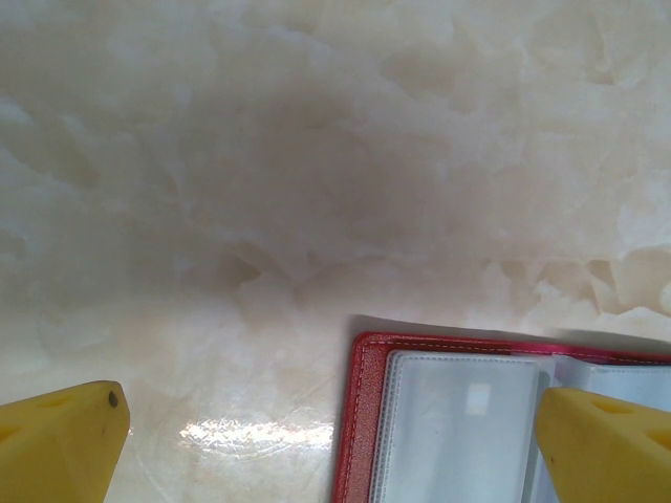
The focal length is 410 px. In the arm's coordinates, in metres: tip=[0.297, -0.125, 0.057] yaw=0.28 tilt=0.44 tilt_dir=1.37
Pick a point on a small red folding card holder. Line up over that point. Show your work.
Small red folding card holder: pixel (371, 348)
Where the gripper would land: (303, 348)
Gap right in the image ≈ 0.023 m
Gap up in the image ≈ 0.000 m
Image right, in the arm's axes = (cos(yaw), sin(yaw)) = (cos(0.28), sin(0.28)) = (0.961, 0.276)
Image up, in the arm's axes = (-sin(yaw), cos(yaw)) = (-0.276, 0.961)
Move = gap right × image right + gap up × image up = 0.023 × (0.961, 0.276) + 0.000 × (-0.276, 0.961) = (0.022, 0.006) m
Target = tip + move = (0.297, -0.125) + (0.022, 0.006) = (0.319, -0.119) m
Distance to move = √(0.022² + 0.006²) = 0.023 m
Lined up before moving (within 0.02 m)? 0.023 ≥ 0.02, so no
